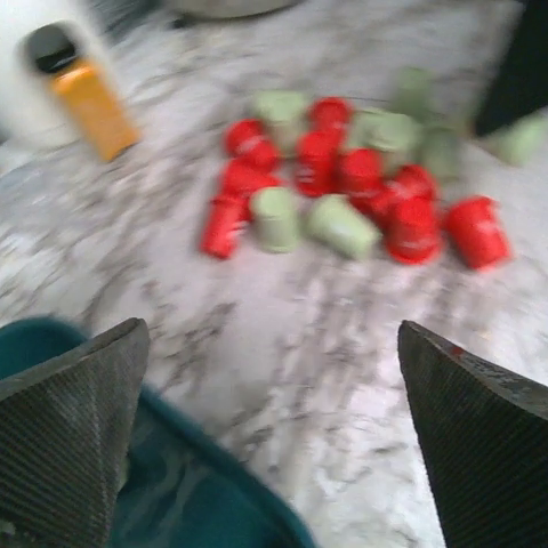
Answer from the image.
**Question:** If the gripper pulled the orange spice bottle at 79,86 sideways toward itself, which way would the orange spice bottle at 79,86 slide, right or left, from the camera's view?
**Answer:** Right

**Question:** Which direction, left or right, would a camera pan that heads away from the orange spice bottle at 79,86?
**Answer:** Right

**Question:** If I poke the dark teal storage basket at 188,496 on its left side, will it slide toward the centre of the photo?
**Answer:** Yes

